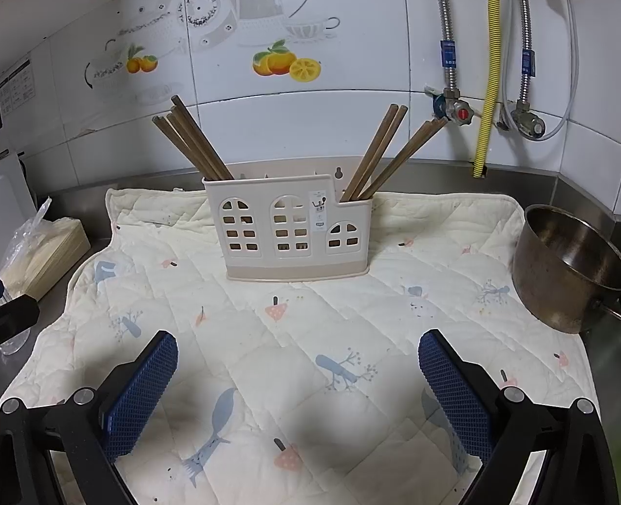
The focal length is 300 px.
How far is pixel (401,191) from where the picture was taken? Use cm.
45.2

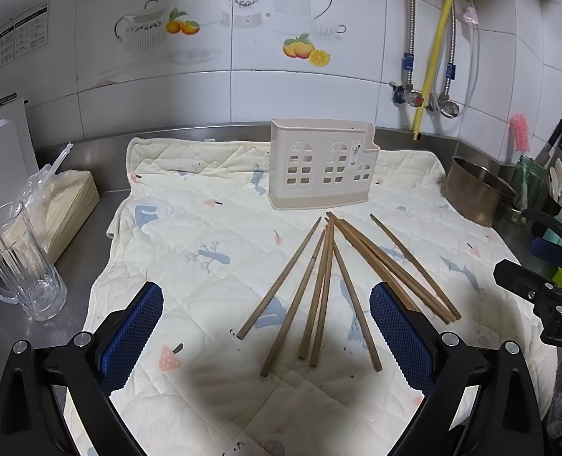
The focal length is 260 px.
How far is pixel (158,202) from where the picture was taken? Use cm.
40.3

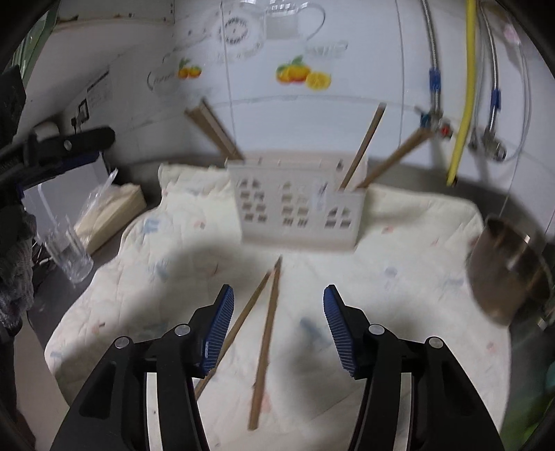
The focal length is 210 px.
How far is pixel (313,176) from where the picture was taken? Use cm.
25.6

